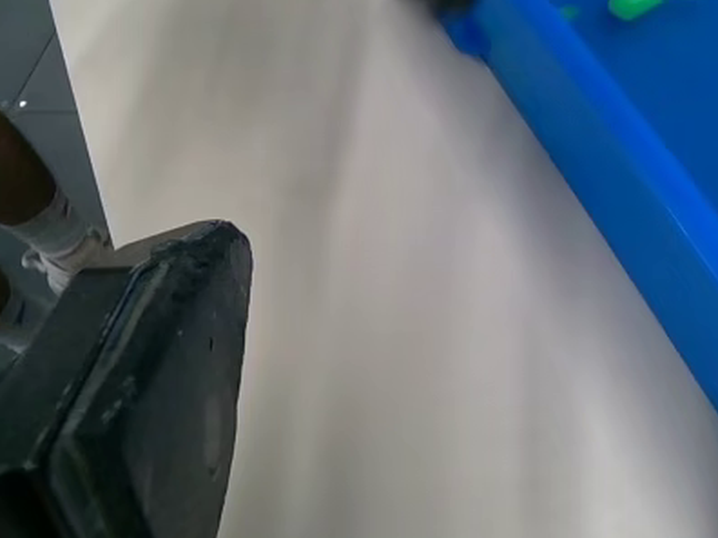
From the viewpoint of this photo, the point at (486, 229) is 26.3 centimeters away.
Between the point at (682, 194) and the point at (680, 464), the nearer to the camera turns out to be the point at (682, 194).
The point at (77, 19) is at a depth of 40.3 centimeters.
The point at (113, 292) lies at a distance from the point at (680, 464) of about 19.0 centimeters.
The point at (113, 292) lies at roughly 7.1 centimeters from the camera.
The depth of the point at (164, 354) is 6.7 centimeters.
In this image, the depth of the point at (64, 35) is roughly 39.8 centimeters.
